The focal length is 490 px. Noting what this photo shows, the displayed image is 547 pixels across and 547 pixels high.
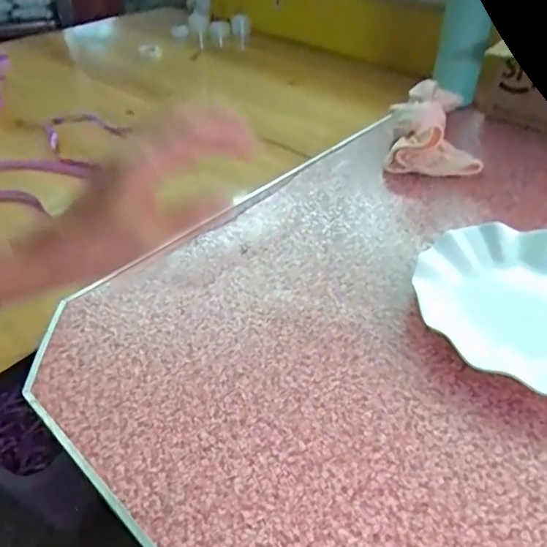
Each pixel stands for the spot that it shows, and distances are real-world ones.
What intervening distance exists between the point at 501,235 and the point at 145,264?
0.333m

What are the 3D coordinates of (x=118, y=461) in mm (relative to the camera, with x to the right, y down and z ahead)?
(-101, 123, 322)

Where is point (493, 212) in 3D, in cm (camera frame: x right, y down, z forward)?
(23.3, -6.5, 52.1)

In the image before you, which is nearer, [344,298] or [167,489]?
[167,489]

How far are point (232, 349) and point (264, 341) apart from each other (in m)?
0.026

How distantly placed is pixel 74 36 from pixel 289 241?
39.03 inches

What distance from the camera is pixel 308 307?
42.1cm

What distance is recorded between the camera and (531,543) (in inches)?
11.03

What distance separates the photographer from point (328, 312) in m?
0.417

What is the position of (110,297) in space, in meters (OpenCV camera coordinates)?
(-0.144, 0.022, 0.435)

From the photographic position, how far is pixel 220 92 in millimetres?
1060

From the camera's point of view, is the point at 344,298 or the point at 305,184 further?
the point at 305,184

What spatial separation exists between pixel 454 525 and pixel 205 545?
145 millimetres

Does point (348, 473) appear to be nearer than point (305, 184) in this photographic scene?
Yes

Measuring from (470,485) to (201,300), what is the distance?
246mm

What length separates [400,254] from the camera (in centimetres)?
47.3

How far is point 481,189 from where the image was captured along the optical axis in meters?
0.544

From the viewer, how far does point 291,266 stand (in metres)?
0.459

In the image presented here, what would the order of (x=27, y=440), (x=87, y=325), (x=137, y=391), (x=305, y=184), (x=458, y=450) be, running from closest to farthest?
(x=458, y=450)
(x=137, y=391)
(x=87, y=325)
(x=305, y=184)
(x=27, y=440)

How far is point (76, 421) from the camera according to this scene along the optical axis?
34.3 cm

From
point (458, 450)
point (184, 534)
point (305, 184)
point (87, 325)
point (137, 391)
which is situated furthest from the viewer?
point (305, 184)

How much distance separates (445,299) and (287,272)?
0.139 metres

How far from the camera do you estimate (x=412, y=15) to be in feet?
3.421
